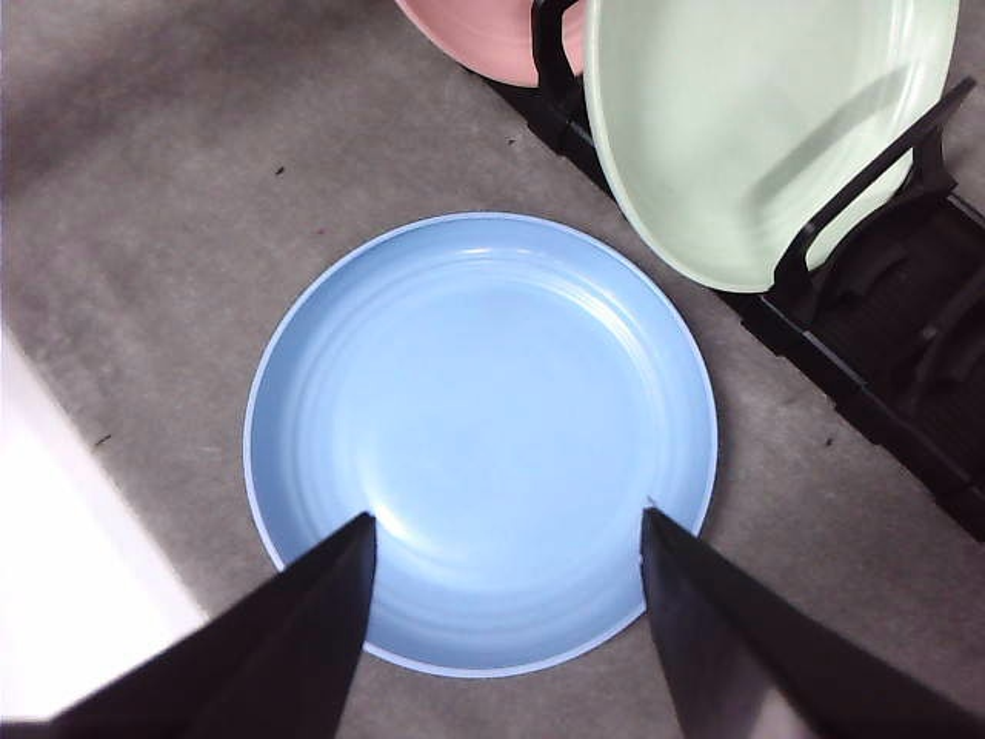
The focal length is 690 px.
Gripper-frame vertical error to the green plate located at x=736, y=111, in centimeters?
In gripper coordinates, the vertical correction needed to align with the green plate located at x=736, y=111 is 6.6 centimeters up.
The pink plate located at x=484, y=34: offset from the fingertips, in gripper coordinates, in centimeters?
The TCP reaches the pink plate located at x=484, y=34 after a tool-frame translation of 1.1 centimeters to the left, 10.1 centimeters up and 27.5 centimeters forward.
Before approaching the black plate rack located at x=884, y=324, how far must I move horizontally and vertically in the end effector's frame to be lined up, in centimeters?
Move 17.3 centimeters to the right and 2.5 centimeters down.
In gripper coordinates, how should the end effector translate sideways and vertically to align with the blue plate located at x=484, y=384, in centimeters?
In the gripper's own frame, pointing the fingers straight at the blue plate located at x=484, y=384 calls for a shift of 1.0 centimeters to the left and 5.1 centimeters down.
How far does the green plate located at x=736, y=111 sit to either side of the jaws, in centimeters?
Roughly 10.0 centimeters to the right.
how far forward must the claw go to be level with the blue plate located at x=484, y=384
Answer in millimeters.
About 193 millimeters.
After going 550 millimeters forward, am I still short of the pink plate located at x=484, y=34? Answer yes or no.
No.
